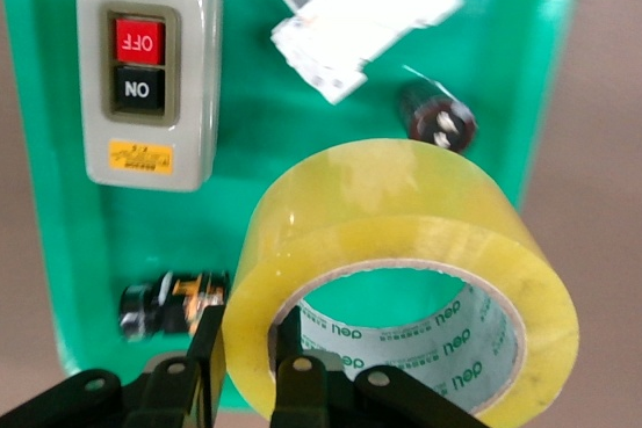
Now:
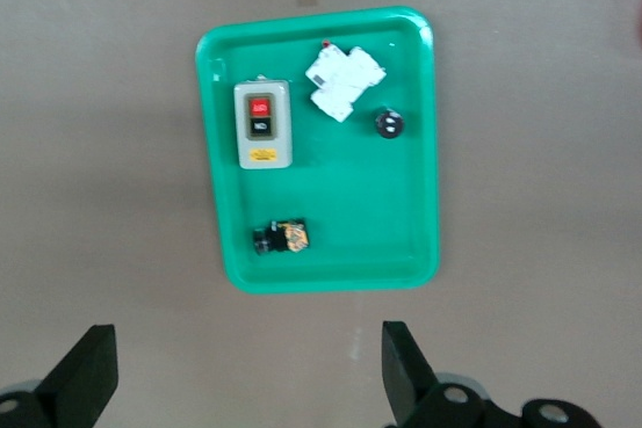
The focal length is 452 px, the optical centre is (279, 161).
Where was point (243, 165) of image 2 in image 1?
[92, 173]
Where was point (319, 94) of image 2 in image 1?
[293, 30]
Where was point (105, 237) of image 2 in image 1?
out of view
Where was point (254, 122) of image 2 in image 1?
[123, 77]
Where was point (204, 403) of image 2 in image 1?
out of view
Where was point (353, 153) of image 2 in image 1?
hidden
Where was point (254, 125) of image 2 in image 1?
[123, 86]
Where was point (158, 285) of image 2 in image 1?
out of view
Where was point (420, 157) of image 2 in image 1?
hidden
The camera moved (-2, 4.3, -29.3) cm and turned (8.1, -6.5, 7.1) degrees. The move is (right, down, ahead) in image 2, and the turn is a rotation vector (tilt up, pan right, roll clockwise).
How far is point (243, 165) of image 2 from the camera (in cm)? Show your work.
In image 1: (92, 173)
Lens distortion: small
With the camera's turn undone = (92, 173) rotated by (-8.1, 6.5, -7.1) degrees = (154, 255)
Parallax in y = 255 - 165 = 90 px
Pixels from centre = 255 - 161 = 94 px
Depth = (focal length * move down - pixels from centre * move ahead) / parallax = (452 * 4.3 - 94 * (-29.3)) / 90 = (1943.6 - (-2754.2)) / 90 = 4697.8 / 90 = 52.2 cm
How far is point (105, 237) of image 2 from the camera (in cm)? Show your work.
In image 1: out of view, so can't triangulate
Estimated depth ≈ 61.7 cm
